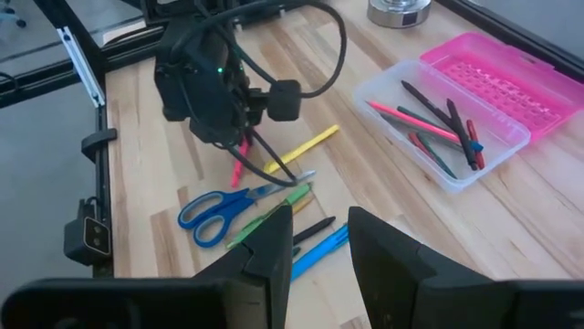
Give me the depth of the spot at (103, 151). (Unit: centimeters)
About 50.3 cm from the camera.
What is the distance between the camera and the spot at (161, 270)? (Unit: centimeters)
36.9 cm or so.
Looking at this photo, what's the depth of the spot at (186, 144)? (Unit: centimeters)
Approximately 48.8 cm.
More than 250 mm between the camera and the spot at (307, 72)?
Yes
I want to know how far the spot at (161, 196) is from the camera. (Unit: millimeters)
The spot at (161, 196) sits about 434 mm away.
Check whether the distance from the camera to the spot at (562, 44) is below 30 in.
Yes
